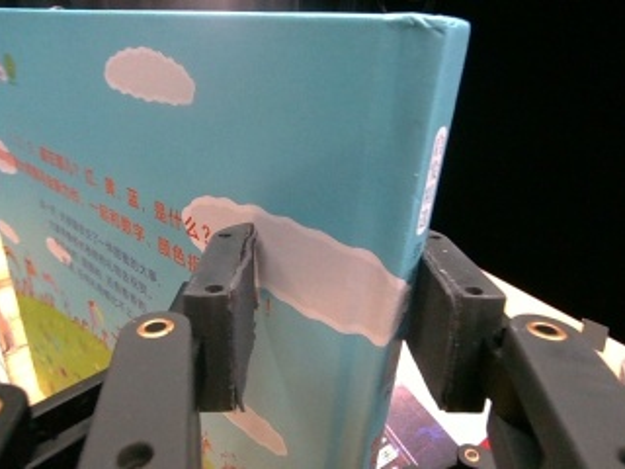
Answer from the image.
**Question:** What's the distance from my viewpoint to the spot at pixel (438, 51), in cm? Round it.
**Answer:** 6 centimetres

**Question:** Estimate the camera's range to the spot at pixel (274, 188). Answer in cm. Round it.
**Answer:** 9 centimetres

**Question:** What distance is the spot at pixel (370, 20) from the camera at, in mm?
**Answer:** 68 millimetres

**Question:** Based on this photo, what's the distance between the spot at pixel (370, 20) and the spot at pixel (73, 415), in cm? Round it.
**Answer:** 8 centimetres

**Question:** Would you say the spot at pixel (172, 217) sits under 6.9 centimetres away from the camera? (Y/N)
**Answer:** N

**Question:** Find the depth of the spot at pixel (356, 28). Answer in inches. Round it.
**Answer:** 3 inches

